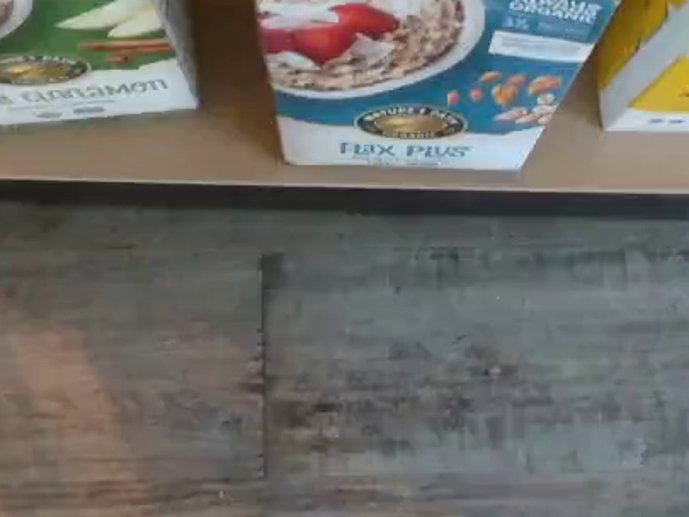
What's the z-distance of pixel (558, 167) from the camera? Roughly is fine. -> Roughly 55 cm from the viewpoint.
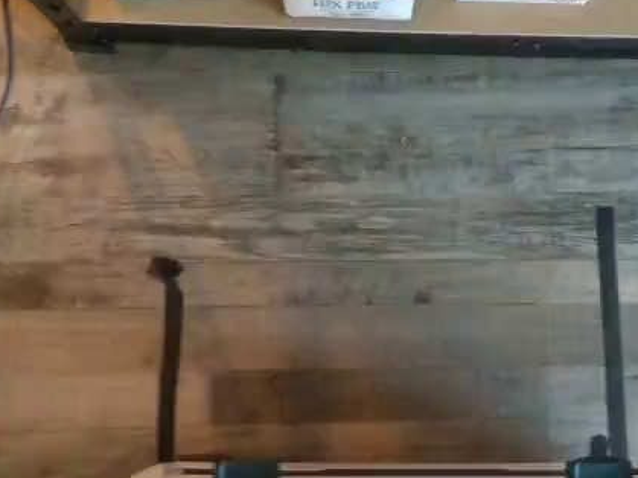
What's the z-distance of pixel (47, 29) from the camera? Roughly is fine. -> Roughly 102 cm from the viewpoint.
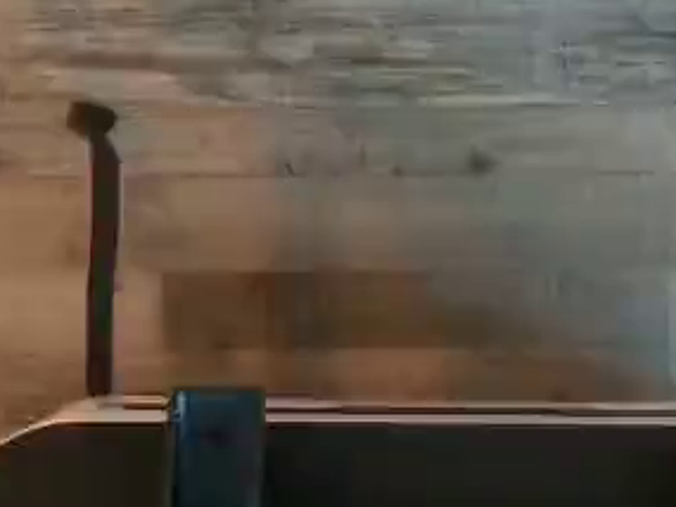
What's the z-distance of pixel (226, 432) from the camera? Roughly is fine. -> Roughly 62 cm from the viewpoint.
